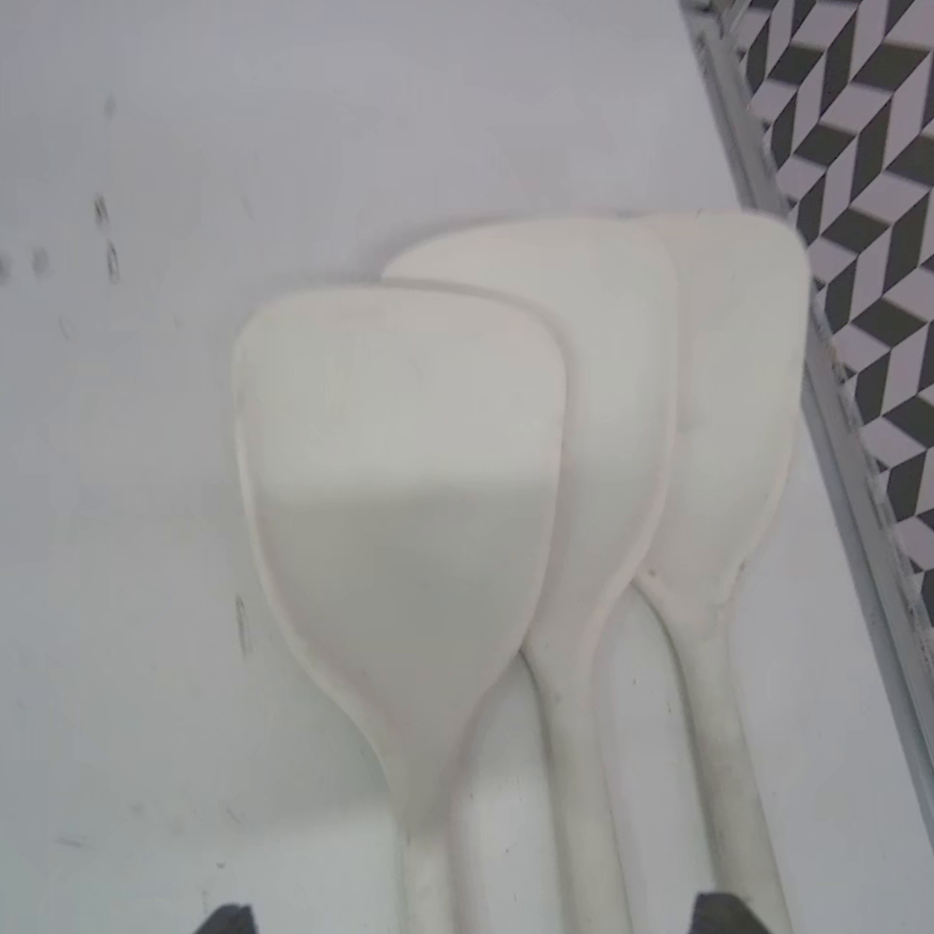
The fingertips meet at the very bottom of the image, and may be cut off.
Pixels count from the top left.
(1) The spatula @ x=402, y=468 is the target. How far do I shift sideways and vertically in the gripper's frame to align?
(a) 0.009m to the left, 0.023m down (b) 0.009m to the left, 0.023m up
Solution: b
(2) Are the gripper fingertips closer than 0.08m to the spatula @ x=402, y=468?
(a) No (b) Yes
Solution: a
